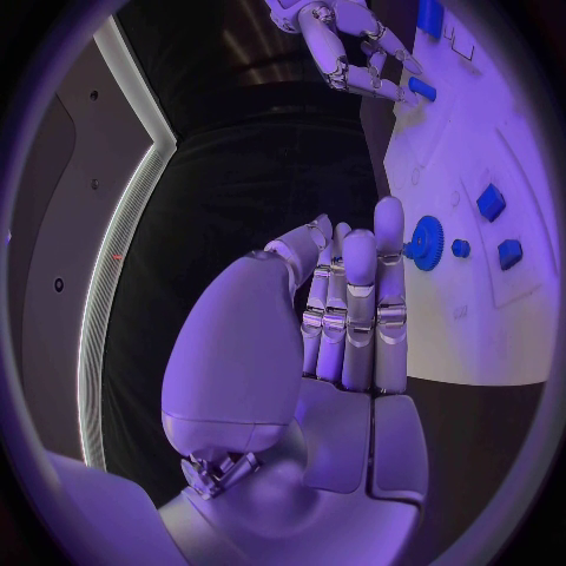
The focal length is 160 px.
Operator: Next: the gear located at (425,242) or the spot at pixel (210,125), which is closer to the camera?
1. the gear located at (425,242) 2. the spot at pixel (210,125)
Robot: 1
Operator: Tell me how far into the scene the spot at pixel (172,283) sits, measured from the camera.
1. 19.5 inches 2. 43.8 inches 3. 29.2 inches 4. 65.6 inches
Robot: 3
Operator: What's the length of the vector from the gear located at (425,242) to the spot at pixel (407,136)?
1. 4.6 inches 2. 6.7 inches
Robot: 2
Operator: what is distance between the spot at pixel (172,283) and the spot at pixel (170,324)
1. 7.1 inches 2. 15.2 inches
Robot: 1
Operator: In this image, is the spot at pixel (170,324) over 12 inches away from the camera?
1. Yes 2. No
Robot: 1
Operator: For the spot at pixel (407,136) and the spot at pixel (156,363), which is farther from the camera?
1. the spot at pixel (407,136) 2. the spot at pixel (156,363)
Robot: 2
Operator: I'd like to know the distance between the spot at pixel (210,125) and the spot at pixel (156,363).
1. 178.4 inches 2. 108.9 inches 3. 66.5 inches 4. 40.6 inches
Robot: 3
